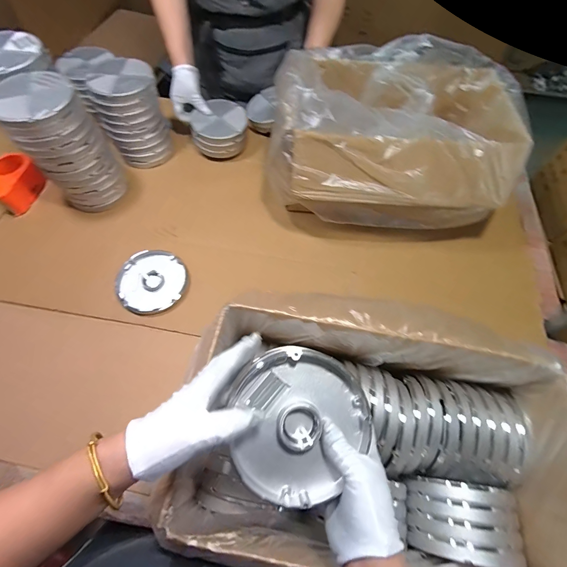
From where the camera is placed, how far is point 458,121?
2.260 feet

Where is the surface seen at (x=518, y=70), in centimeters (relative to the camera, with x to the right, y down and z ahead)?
(123.2, -111.6, 161.5)

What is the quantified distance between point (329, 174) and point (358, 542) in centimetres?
51.8

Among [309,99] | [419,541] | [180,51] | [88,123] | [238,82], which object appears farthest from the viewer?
[238,82]

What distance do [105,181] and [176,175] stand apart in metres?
0.157

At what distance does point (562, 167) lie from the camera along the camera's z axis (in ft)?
2.694

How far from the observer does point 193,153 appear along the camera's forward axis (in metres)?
0.790

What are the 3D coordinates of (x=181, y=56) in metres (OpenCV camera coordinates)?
(-0.238, -0.531, 0.719)

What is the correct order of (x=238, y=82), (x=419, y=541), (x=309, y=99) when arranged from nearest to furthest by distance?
(x=419, y=541), (x=309, y=99), (x=238, y=82)

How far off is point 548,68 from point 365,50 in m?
1.722

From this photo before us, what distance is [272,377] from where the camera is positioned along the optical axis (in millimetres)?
314

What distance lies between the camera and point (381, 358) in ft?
1.432

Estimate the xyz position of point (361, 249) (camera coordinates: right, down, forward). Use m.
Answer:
(0.176, -0.077, 0.695)

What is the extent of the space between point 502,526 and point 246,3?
105.1 cm

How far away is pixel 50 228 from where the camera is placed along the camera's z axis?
0.677 meters

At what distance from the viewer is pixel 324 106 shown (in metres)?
0.505

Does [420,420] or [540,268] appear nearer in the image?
[420,420]

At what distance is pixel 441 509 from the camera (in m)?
0.402

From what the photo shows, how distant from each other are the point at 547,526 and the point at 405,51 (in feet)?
2.632

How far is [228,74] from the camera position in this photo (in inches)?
32.67

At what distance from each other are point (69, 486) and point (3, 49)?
777mm

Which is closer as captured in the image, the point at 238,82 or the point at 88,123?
the point at 88,123

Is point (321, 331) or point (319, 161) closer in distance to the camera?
point (321, 331)
